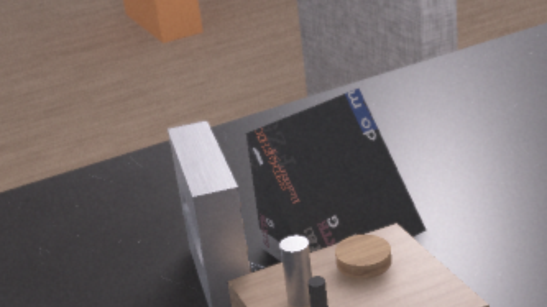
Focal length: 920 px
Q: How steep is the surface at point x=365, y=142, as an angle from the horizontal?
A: 55°
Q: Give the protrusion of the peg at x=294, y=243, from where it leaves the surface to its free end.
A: 1.4 inches
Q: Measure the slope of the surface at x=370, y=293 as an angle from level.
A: 0°
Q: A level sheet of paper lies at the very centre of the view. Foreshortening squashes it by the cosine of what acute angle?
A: 63°
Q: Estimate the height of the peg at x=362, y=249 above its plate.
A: 0.3 inches
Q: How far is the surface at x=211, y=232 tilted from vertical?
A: 0°
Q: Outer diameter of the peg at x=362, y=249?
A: 1.2 inches
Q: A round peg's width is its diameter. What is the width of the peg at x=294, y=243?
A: 0.6 inches
